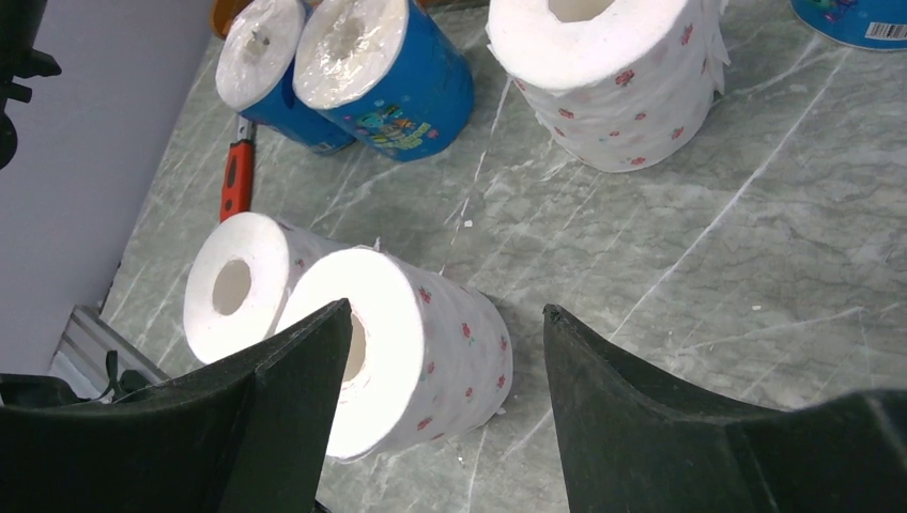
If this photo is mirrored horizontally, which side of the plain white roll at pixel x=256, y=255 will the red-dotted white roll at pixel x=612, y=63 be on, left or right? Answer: left
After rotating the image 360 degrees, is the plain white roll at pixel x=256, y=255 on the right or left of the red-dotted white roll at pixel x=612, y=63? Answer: left
